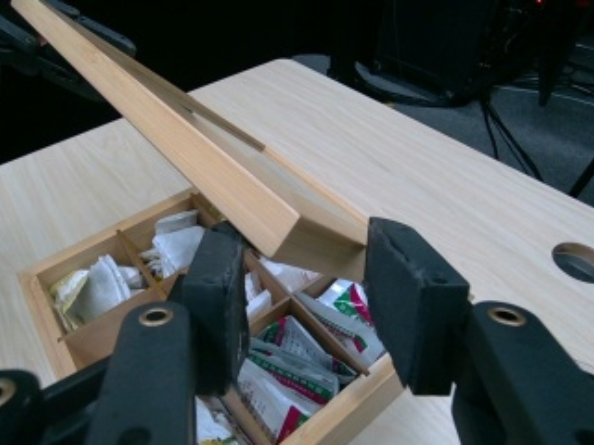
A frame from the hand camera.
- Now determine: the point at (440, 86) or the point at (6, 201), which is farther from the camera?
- The point at (440, 86)
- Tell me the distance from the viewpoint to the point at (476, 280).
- 0.382 m
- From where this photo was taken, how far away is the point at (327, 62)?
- 1.870 m
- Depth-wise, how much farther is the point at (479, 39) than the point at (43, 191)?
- 1.121 m
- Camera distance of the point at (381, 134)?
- 0.551 m
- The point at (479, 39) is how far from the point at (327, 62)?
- 0.628 m
